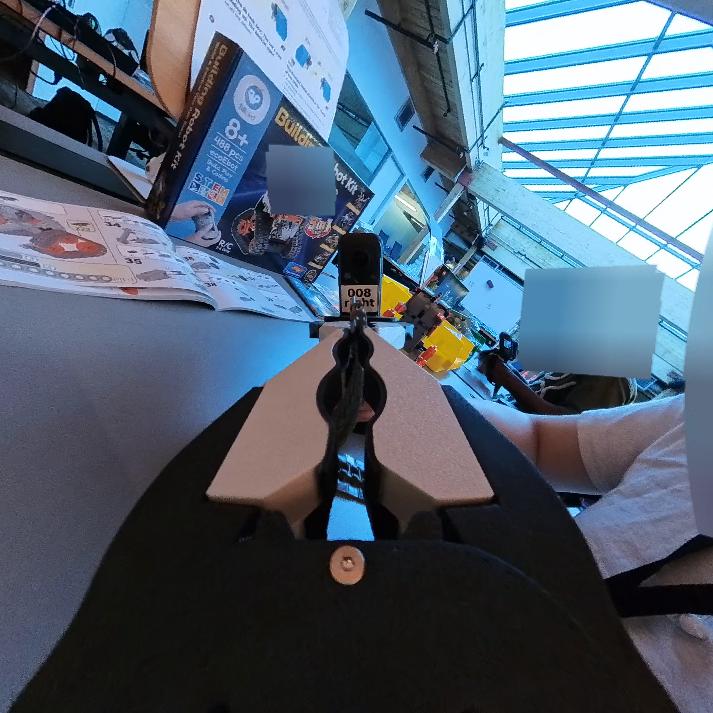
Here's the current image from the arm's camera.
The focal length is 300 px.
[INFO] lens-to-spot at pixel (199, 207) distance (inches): 15.6
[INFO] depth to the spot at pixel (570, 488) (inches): 15.0
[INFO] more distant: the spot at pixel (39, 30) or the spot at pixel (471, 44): spot at pixel (471, 44)
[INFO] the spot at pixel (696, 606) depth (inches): 7.8
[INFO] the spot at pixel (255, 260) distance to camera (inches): 20.3
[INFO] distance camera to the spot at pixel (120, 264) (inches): 10.3
